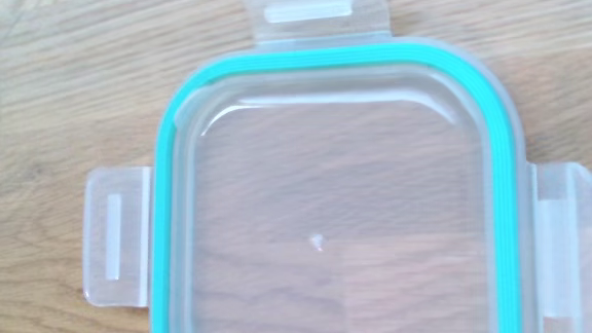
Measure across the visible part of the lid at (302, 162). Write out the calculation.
Real span ≈ 12.5 cm
Opposite edges: (156, 162), (525, 162)
Span in the image = 525 - 156 = 369 px
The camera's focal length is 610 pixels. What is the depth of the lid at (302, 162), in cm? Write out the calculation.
Distance = focal length * real span / span in the image = 610 * 12.5 / 369 = 20.7 cm
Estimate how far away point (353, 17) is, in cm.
19.6
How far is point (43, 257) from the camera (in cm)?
24.8
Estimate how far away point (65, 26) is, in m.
0.25
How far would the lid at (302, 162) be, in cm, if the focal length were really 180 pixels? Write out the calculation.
Distance = focal length * real span / span in the image = 180 * 12.5 / 369 = 6.1 cm
